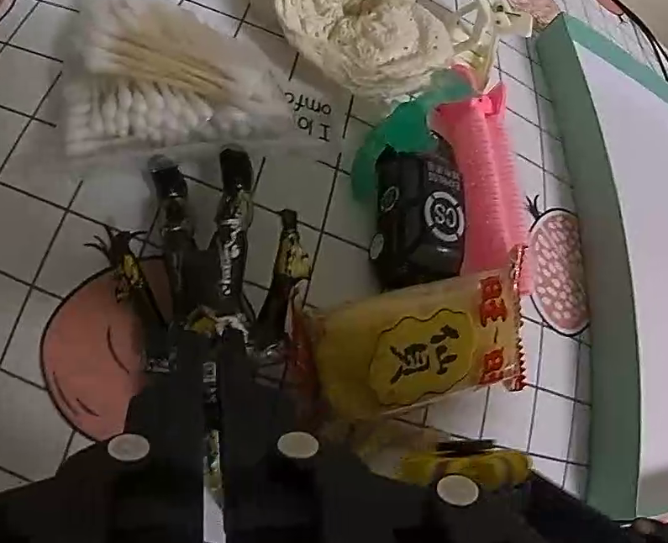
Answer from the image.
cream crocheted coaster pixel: (351, 11)
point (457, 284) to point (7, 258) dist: 14.6 cm.
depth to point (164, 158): 15.7 cm.
